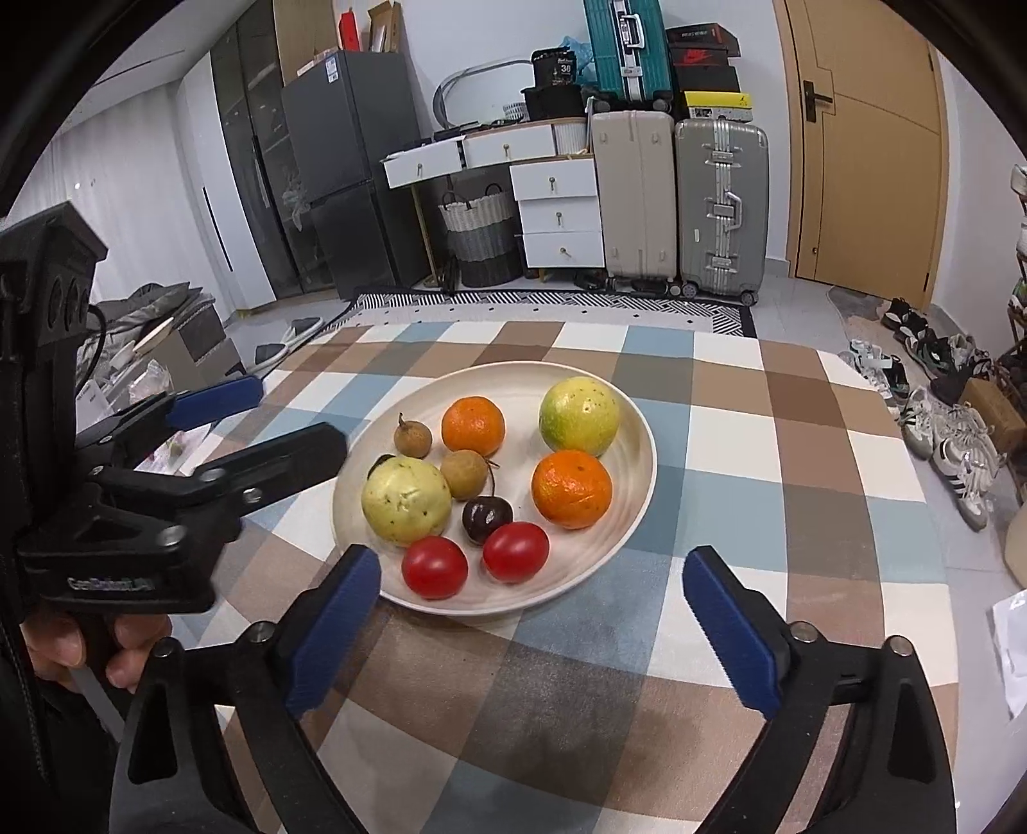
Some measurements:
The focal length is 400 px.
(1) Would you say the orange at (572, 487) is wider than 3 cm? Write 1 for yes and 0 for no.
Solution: 1
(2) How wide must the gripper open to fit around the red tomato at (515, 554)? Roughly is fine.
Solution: I'd put it at 4 cm.
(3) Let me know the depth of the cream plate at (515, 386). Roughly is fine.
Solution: Its depth is about 34 cm.
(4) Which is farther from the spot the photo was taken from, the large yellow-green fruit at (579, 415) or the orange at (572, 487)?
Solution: The large yellow-green fruit lies farther out.
